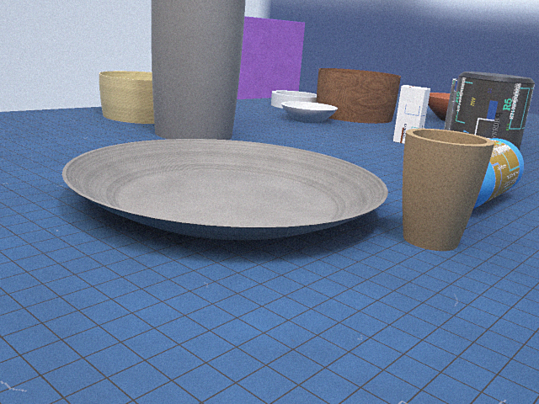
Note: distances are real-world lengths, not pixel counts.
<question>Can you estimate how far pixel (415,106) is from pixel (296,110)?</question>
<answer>Around 19 cm</answer>
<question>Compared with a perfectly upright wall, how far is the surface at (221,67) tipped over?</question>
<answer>Around 2°</answer>
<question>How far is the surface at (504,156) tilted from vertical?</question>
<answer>Around 45°</answer>
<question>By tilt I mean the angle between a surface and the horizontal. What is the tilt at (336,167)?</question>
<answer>Around 36°</answer>
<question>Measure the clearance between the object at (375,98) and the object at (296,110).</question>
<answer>Around 1 cm</answer>
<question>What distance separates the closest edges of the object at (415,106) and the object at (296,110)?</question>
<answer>Around 12 cm</answer>
